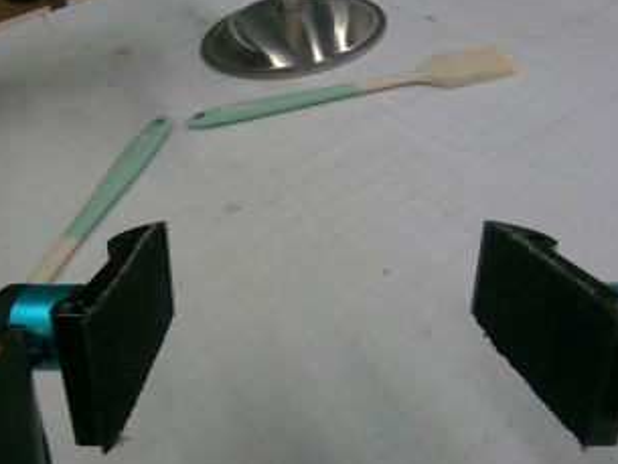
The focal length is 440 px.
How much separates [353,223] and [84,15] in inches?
16.46

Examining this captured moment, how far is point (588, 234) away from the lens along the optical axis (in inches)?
7.47

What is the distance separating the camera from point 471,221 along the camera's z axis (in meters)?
0.201

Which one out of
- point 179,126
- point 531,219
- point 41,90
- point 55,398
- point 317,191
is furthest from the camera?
point 41,90

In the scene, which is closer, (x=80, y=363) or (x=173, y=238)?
(x=80, y=363)

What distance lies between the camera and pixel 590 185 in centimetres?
20.8

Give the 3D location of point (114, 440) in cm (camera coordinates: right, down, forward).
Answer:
(-3.3, 3.5, 7.2)

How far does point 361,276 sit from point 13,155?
0.249m

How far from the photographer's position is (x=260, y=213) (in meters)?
0.217

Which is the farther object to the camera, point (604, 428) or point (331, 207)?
point (331, 207)

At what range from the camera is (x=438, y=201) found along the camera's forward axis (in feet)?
0.692

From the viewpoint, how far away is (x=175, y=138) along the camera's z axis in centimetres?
27.1

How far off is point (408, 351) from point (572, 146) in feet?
0.471

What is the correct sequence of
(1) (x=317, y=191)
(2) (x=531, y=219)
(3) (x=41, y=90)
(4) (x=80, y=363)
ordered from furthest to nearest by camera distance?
(3) (x=41, y=90)
(1) (x=317, y=191)
(2) (x=531, y=219)
(4) (x=80, y=363)

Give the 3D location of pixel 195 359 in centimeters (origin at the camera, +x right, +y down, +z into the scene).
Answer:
(-4.4, 4.9, 16.7)

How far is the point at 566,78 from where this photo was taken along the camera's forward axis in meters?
0.269

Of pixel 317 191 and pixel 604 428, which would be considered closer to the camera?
pixel 604 428

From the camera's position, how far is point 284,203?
0.221 metres

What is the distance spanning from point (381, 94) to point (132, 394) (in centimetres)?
24.4

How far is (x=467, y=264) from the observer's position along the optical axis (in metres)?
0.185

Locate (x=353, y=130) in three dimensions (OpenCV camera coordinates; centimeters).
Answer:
(2.5, -5.8, 25.6)

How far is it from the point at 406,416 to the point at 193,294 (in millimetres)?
98

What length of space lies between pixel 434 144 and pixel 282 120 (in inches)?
3.61
